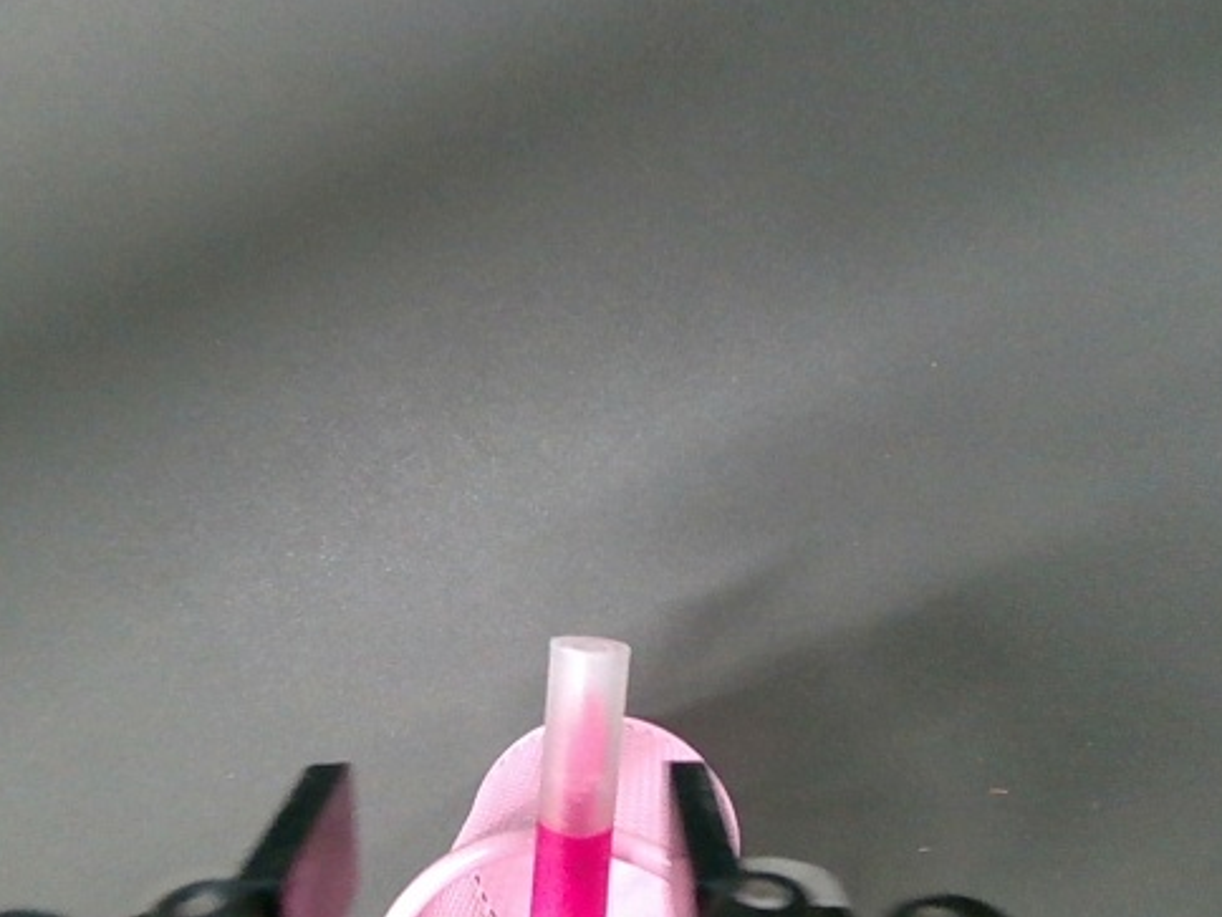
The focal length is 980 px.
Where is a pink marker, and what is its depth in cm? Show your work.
Pixel: (589, 675)
Edges: (535, 857), (610, 863)
Span in pixels = √((610 − 535)² + (863 − 857)²) = 75 px
Actual span ≈ 1.4 cm
Depth = focal length × actual span ÷ span in pixels = 980 × 1.4 ÷ 75 = 18.3 cm
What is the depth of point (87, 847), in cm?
31.5
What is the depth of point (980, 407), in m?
0.281
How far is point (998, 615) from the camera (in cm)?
28.3
